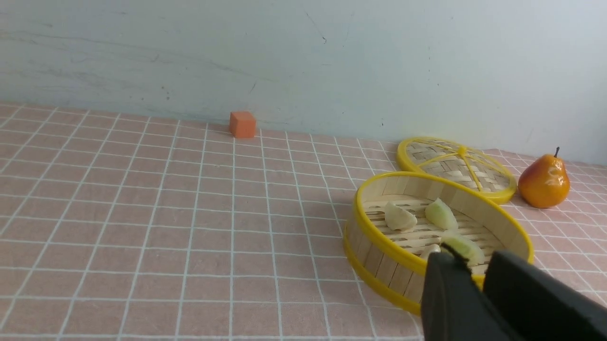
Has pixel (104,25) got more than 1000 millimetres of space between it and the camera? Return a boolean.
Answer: false
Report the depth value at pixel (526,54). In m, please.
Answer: 0.800 metres
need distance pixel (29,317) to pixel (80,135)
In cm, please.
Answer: 34.1 centimetres
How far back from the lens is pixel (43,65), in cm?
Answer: 66.0 centimetres
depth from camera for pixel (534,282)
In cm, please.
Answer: 9.8 centimetres
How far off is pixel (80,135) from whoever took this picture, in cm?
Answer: 64.3 centimetres
